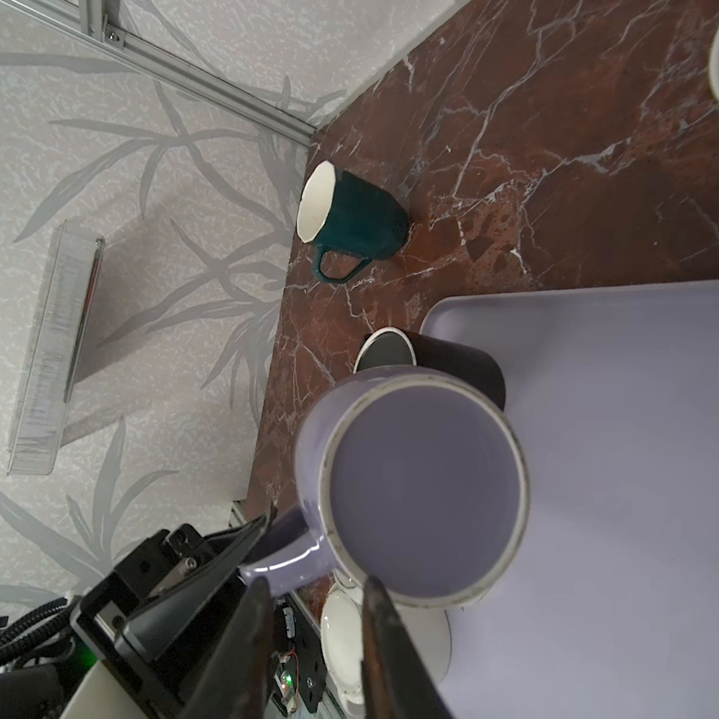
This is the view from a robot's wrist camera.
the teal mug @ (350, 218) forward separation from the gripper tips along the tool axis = 38.8 centimetres
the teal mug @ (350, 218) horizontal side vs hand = right
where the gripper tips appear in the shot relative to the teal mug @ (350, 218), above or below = below
